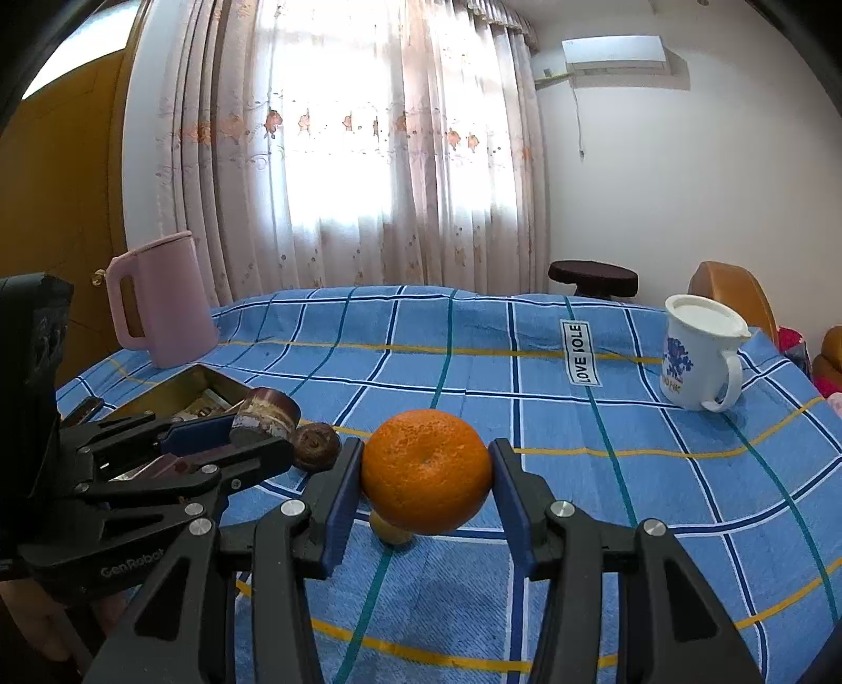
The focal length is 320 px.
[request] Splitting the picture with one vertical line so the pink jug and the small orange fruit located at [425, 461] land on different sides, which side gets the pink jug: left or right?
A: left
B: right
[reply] A
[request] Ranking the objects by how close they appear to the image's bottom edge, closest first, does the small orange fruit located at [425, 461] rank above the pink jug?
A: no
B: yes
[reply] B
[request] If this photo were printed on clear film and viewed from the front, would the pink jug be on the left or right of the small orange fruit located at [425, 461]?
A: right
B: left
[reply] B
